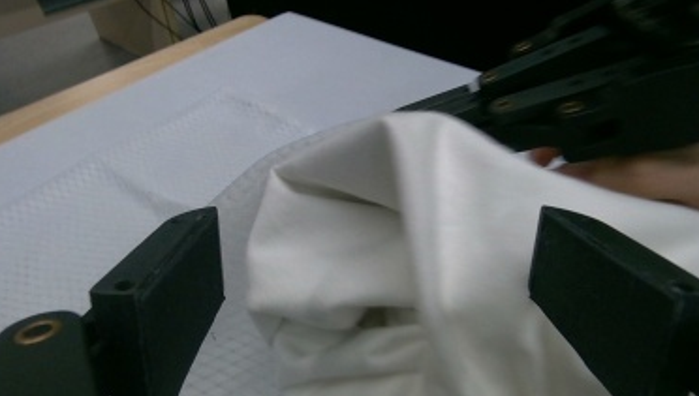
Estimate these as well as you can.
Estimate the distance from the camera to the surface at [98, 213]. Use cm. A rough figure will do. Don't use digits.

Twenty-eight centimetres.

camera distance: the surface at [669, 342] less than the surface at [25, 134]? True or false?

True.

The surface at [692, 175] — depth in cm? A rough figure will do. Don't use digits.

Fifteen centimetres.

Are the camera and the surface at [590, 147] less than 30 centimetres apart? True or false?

True.

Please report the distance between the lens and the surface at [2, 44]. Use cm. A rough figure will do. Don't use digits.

One hundred sixty-five centimetres.

